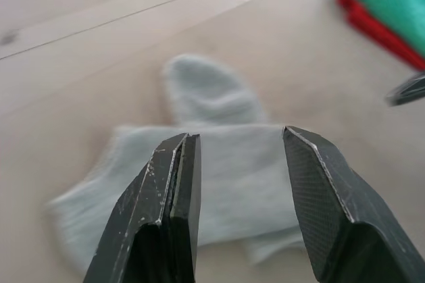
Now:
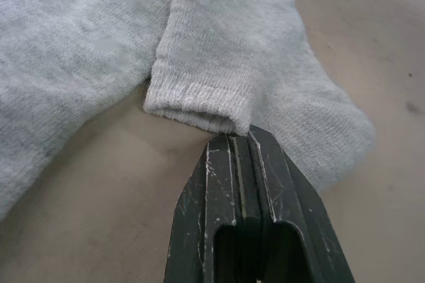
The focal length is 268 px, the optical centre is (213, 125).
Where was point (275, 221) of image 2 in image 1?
on the gripper
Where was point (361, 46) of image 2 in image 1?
[415, 210]
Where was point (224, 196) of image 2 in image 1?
on the gripper
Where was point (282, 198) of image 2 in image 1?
on the gripper
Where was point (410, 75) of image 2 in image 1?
out of view
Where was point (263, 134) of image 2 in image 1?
on the gripper
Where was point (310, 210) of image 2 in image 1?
on the gripper
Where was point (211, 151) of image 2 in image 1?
on the gripper
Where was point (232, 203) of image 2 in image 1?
on the gripper
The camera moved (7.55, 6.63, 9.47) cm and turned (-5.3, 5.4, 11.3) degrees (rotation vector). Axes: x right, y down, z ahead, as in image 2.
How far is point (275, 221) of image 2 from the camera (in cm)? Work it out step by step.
Same point in image 1: it moves with the camera, so can't triangulate
Depth ≈ 5.6 cm
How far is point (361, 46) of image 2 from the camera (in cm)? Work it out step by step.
Same point in image 1: (415, 210)
Lens distortion: small
Corrected for the turn = (415, 210) rotated by (5.3, -5.4, -11.3) degrees = (384, 144)
Disparity in y = 144 − 46 = 98 px
Pixels from centre = 144 − 125 = 19 px
Depth = (focal length × move down − pixels from centre × move ahead) ÷ disparity = (268 × 6.63 − 19 × 9.47) ÷ 98 = (1776.84 − 179.93) ÷ 98 = 1596.91 ÷ 98 = 16.3 cm
